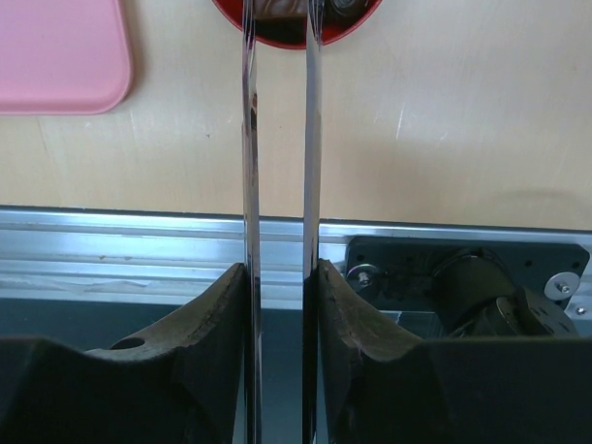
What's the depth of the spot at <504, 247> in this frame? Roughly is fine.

32 centimeters

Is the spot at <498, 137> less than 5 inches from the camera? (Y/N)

N

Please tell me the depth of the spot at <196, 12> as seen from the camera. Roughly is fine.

23 centimeters

